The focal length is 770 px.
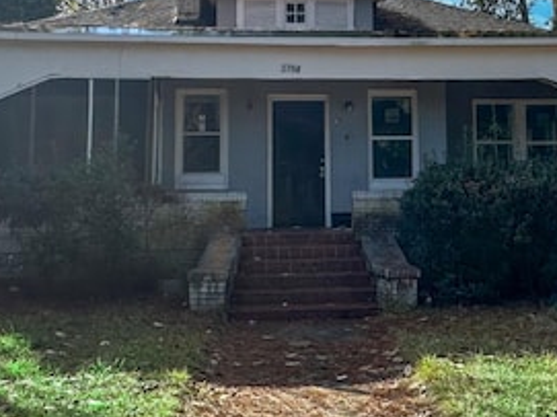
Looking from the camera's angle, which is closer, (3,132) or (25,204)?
(25,204)

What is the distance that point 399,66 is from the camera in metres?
11.2

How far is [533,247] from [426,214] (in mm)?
1379

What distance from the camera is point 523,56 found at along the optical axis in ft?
35.9

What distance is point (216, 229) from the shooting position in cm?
1138

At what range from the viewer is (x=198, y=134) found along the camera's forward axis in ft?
44.5

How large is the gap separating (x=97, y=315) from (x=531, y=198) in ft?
17.2

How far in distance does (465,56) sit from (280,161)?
4.00 metres

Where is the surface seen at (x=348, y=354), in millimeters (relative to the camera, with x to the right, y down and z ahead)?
(692, 1374, 7586)

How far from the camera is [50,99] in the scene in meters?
13.7

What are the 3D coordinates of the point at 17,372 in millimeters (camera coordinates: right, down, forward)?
(-2053, 1277, 6770)

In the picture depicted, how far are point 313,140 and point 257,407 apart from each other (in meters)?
8.08

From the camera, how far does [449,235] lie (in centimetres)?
948

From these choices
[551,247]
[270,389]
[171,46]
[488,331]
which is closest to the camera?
[270,389]

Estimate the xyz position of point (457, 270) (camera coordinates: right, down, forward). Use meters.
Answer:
(2.24, 0.77, 9.58)

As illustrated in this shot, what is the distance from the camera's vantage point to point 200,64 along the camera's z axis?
11.2 m

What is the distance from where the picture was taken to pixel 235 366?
7269 millimetres

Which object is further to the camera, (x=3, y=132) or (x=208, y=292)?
(x=3, y=132)

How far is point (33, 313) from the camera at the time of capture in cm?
943

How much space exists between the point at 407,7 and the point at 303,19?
129 inches

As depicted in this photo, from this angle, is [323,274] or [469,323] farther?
[323,274]

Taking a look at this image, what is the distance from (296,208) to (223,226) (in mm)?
2492

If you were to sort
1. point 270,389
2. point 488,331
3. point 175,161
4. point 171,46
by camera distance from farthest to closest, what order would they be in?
point 175,161 → point 171,46 → point 488,331 → point 270,389
